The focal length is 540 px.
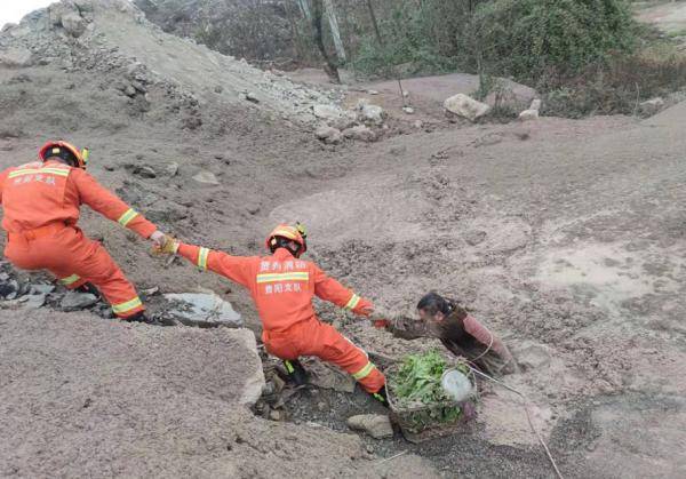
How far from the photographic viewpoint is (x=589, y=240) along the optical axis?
524 cm

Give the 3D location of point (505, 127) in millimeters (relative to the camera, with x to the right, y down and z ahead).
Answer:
(2749, -1891, 9195)

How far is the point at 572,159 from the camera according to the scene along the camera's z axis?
7.08m

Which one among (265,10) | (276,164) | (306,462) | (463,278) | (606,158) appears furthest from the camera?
(265,10)

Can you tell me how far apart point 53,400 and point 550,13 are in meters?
13.5

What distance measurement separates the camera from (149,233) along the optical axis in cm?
404

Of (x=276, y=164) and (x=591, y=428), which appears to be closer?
(x=591, y=428)

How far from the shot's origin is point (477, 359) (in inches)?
152

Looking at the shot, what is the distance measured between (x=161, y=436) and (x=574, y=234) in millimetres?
4312

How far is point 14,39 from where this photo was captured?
974 cm

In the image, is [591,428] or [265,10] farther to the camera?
[265,10]

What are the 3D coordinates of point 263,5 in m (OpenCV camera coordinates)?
(-3.30, -9.72, 22.61)

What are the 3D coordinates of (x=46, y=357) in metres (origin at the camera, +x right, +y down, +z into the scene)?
(-1.75, 0.70, 3.22)

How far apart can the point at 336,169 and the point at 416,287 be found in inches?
151

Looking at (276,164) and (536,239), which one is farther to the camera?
(276,164)

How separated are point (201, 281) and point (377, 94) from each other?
339 inches

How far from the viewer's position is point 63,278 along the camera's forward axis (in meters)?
4.16

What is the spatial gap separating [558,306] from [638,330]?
64 cm

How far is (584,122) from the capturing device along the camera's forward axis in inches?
353

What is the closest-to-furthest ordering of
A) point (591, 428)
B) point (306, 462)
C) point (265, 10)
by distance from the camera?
point (306, 462)
point (591, 428)
point (265, 10)

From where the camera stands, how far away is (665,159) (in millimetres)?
6371

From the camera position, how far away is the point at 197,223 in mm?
6590

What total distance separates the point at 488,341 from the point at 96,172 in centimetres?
512
